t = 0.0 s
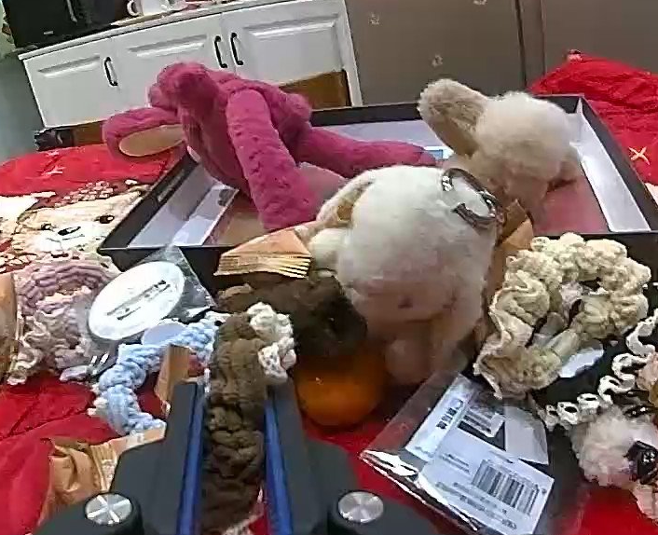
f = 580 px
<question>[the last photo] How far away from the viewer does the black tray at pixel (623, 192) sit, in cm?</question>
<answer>31.7 centimeters</answer>
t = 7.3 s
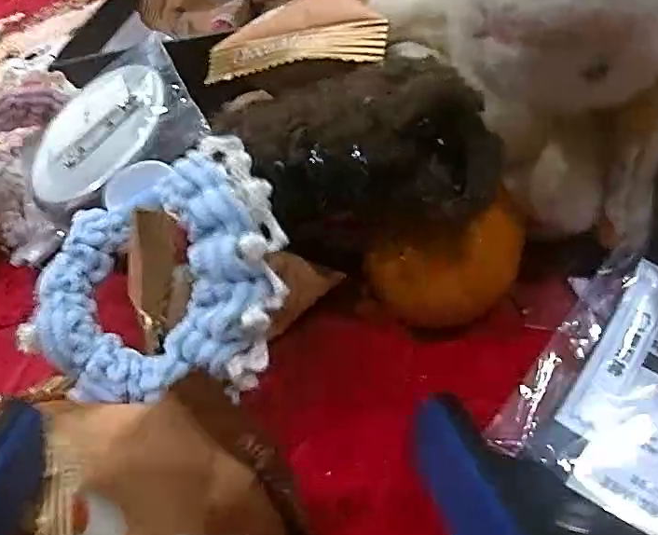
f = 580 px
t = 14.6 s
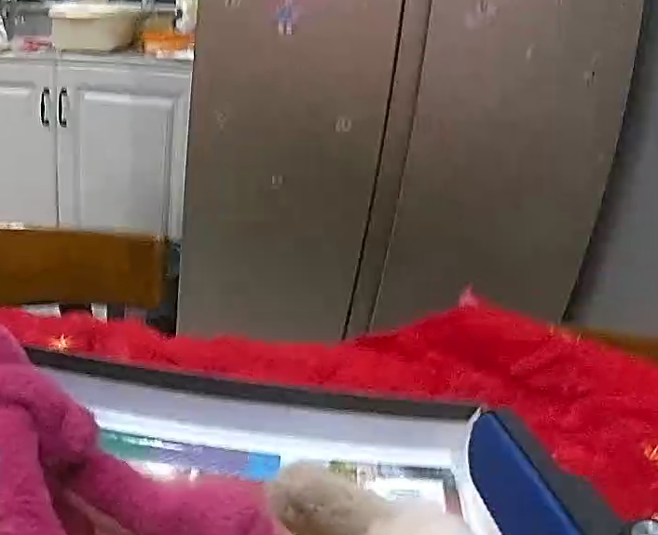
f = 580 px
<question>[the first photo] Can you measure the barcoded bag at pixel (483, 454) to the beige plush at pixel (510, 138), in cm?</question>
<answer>17.7 centimeters</answer>
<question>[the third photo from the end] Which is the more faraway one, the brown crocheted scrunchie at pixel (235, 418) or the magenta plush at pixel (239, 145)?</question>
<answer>the magenta plush</answer>
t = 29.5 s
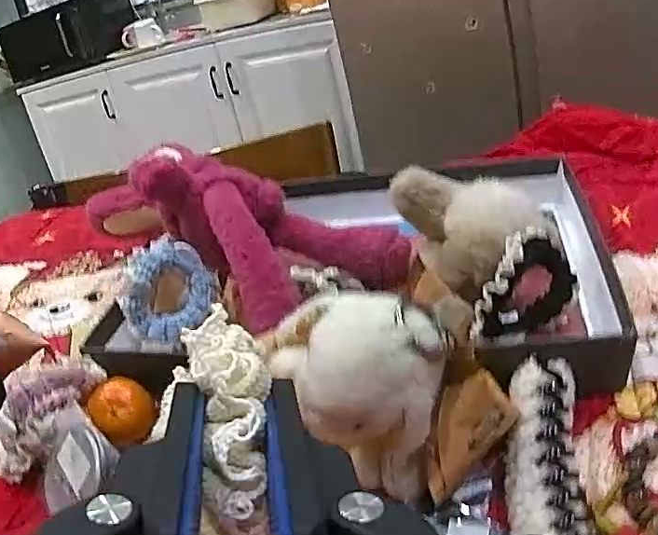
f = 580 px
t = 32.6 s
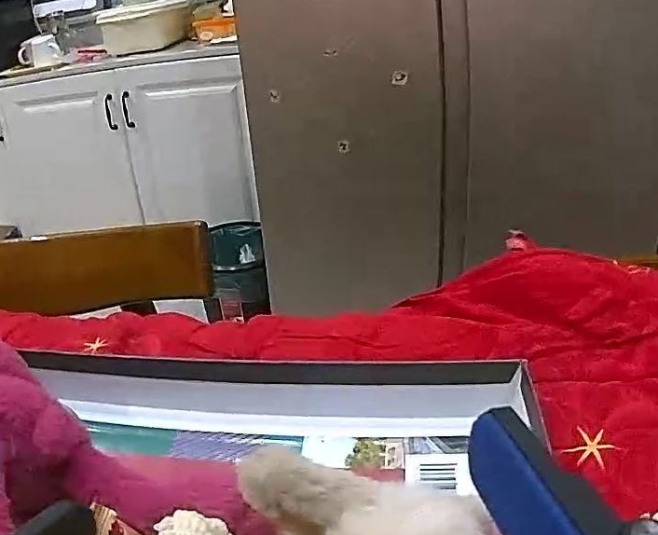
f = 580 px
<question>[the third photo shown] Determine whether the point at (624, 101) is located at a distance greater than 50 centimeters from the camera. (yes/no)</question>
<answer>yes</answer>
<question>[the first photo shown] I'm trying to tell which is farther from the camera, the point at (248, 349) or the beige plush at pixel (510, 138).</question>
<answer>the beige plush at pixel (510, 138)</answer>
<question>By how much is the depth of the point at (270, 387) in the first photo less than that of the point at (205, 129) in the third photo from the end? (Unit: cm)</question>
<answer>98.6 centimeters</answer>
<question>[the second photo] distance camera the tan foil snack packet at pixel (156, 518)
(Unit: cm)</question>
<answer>8.7 centimeters</answer>
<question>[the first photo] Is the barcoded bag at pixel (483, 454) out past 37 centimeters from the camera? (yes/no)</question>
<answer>no</answer>
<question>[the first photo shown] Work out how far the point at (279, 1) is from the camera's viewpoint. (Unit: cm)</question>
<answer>161.1 centimeters</answer>
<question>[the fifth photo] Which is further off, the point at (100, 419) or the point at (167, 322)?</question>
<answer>the point at (167, 322)</answer>
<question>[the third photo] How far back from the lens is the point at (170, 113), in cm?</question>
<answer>148.4 centimeters</answer>
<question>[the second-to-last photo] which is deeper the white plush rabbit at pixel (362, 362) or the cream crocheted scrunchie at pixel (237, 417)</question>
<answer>the white plush rabbit</answer>
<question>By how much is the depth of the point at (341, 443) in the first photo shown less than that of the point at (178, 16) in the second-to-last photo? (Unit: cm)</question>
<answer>162.9 centimeters</answer>
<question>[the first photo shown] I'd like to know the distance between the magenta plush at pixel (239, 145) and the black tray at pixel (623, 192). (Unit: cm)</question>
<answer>23.2 centimeters</answer>
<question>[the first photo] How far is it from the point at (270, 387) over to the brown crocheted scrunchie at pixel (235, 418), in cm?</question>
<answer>1.0 centimeters</answer>
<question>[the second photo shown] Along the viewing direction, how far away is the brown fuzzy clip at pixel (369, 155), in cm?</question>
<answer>10.4 centimeters</answer>
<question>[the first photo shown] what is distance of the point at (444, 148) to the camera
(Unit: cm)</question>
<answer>44.3 centimeters</answer>
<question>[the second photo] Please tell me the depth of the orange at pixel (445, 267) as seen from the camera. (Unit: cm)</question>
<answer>12.1 centimeters</answer>
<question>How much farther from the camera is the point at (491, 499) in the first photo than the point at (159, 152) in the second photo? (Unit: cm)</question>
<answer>3.5 centimeters</answer>
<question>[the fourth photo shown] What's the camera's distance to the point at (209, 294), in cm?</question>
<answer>35.7 centimeters</answer>
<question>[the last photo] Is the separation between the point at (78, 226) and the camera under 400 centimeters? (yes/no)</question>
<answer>yes</answer>
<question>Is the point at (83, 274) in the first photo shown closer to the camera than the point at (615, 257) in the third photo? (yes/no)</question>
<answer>yes</answer>
